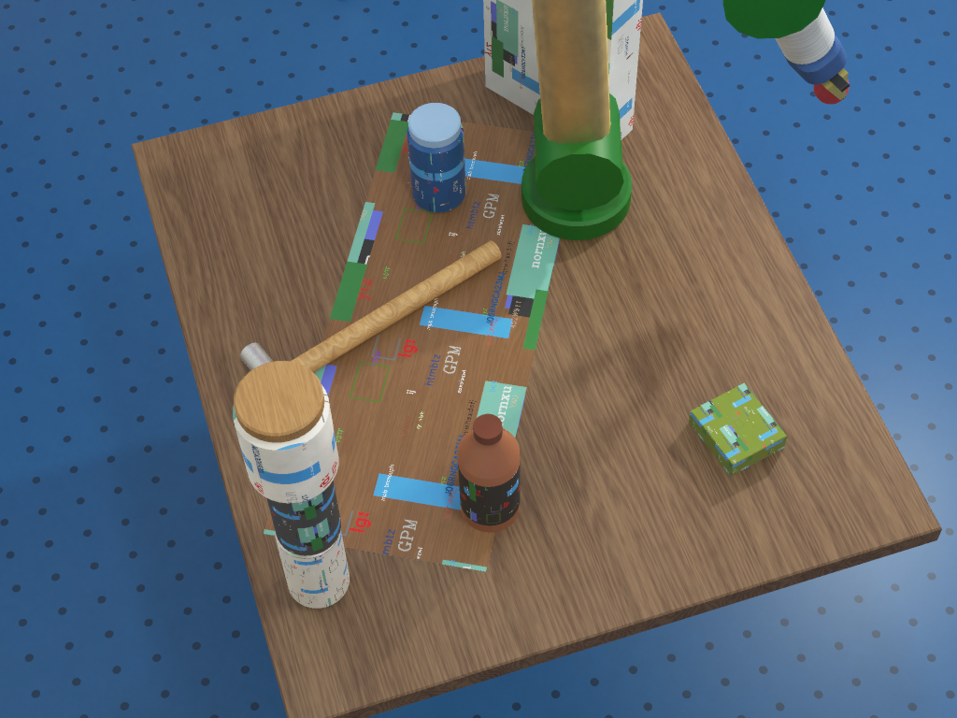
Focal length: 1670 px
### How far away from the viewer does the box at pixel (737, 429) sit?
Measured from the camera, the box at pixel (737, 429) is 6.1 feet away.

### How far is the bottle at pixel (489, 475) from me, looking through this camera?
From the viewpoint of this photo, the bottle at pixel (489, 475) is 5.6 feet away.

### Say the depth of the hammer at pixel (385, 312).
The camera sees the hammer at pixel (385, 312) at a depth of 6.4 feet.

